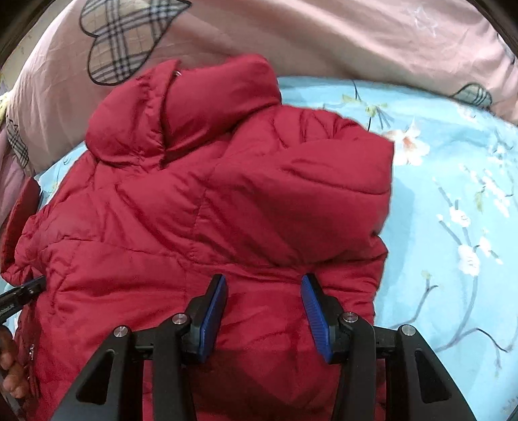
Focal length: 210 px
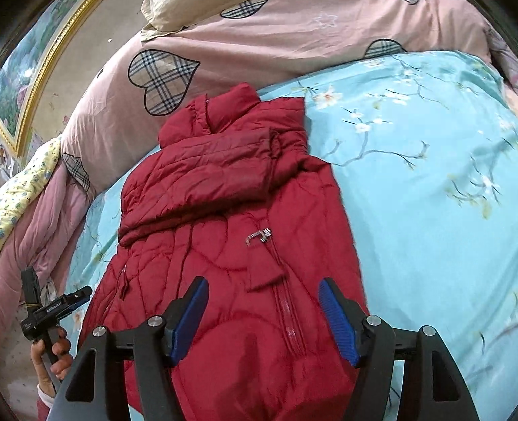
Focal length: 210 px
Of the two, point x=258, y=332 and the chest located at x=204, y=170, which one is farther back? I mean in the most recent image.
The chest located at x=204, y=170.
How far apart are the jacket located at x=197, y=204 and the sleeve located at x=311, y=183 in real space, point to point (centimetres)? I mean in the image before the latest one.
6.3 centimeters.
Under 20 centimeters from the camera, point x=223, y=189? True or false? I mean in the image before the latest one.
True.
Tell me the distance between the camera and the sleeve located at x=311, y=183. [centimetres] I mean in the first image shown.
9.0 centimeters.
